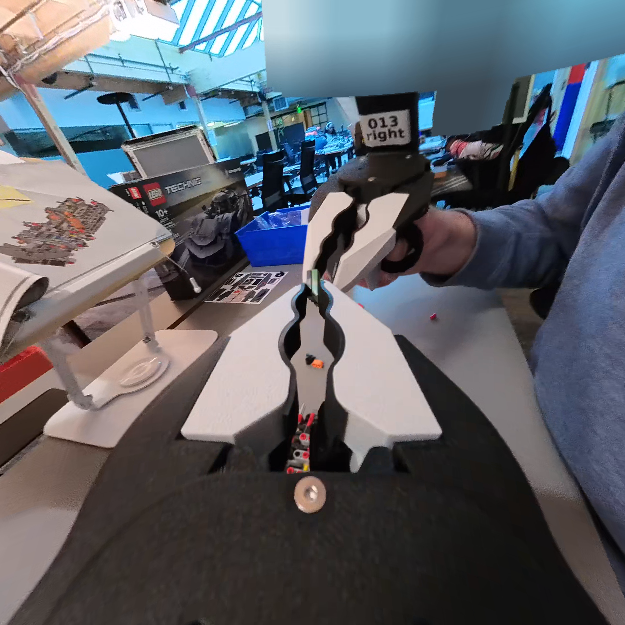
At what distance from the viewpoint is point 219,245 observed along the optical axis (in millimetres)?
712

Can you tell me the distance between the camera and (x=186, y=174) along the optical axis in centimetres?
59.8

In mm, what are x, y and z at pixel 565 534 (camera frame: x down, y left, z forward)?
(157, -179, 186)

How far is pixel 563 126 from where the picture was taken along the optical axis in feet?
10.393

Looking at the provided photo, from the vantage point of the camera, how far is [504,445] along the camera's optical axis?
0.200 feet

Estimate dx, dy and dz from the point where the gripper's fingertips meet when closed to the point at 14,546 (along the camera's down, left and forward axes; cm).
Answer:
(23.5, 28.1, 9.5)

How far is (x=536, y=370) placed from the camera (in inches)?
11.01

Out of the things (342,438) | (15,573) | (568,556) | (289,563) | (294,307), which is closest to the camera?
(289,563)

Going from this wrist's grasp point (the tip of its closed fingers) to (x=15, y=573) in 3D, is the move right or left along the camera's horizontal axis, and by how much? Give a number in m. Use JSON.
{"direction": "left", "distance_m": 0.258}

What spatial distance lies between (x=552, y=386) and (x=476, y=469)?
262mm

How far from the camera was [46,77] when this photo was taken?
15.362 feet

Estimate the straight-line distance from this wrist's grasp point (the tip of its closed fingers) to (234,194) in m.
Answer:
0.732

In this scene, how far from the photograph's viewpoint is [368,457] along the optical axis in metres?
0.058

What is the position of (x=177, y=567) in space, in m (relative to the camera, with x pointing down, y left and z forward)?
(0.040, 0.021, 0.041)

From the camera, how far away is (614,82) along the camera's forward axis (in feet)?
9.247

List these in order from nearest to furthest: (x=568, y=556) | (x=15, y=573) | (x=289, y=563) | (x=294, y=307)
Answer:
1. (x=289, y=563)
2. (x=294, y=307)
3. (x=568, y=556)
4. (x=15, y=573)

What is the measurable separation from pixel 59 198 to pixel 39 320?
8.54 inches

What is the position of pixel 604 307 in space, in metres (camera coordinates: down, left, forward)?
(-0.004, -0.225, 0.203)

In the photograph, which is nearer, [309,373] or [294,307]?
[294,307]

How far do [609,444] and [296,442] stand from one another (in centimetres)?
23.1

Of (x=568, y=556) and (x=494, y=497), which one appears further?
(x=568, y=556)

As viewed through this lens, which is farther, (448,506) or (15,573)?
(15,573)

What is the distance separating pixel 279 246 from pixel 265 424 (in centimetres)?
63.7

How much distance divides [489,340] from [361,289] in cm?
23.6

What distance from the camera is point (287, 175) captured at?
318.8 centimetres

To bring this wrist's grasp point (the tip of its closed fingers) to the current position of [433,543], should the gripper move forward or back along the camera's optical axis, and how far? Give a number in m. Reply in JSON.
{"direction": "back", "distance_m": 0.108}

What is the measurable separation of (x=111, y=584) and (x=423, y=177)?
24.5 centimetres
